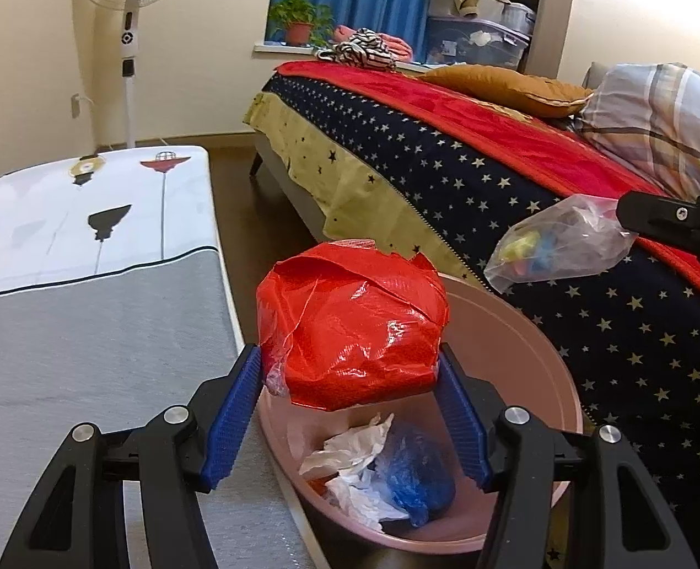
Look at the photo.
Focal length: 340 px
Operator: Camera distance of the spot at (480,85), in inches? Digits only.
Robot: 28.7
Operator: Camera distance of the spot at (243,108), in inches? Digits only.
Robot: 53.7
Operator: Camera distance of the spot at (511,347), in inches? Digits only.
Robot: 11.6
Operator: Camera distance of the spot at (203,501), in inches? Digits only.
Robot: 5.1
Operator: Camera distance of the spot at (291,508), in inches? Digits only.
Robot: 5.4
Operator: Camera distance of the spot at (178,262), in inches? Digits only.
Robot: 10.4
